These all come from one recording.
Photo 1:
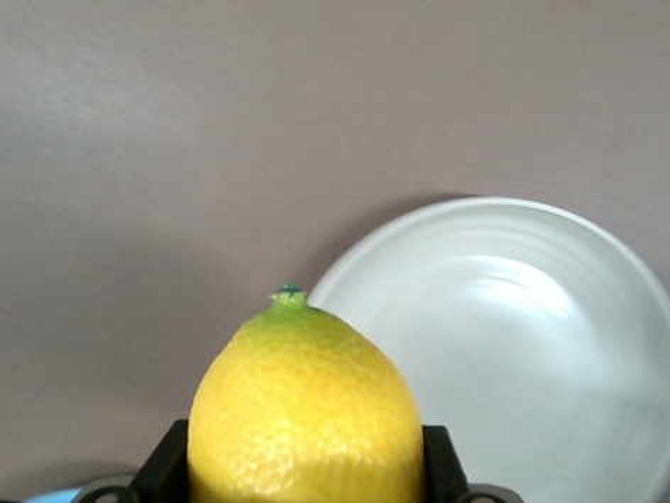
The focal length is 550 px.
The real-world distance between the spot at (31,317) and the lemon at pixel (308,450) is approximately 8.6 inches.
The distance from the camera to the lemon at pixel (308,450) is 4.8 inches.
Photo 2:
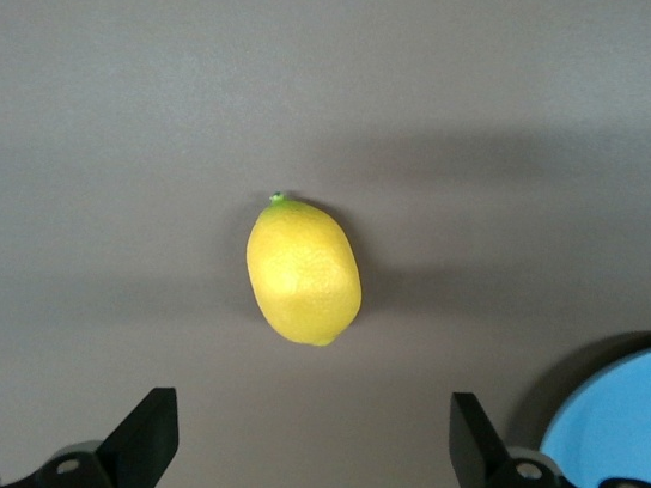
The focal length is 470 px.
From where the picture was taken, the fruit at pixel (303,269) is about 9.9 inches away.
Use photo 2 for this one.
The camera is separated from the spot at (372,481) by 13.7 inches.
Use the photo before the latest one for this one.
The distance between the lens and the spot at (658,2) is 10.5 inches.
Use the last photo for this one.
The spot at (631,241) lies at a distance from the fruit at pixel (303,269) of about 8.5 inches.
